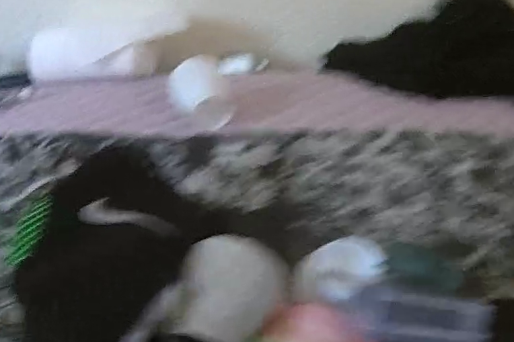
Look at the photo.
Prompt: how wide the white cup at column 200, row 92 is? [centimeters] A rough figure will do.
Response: 6

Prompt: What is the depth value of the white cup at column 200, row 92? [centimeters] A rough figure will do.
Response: 44

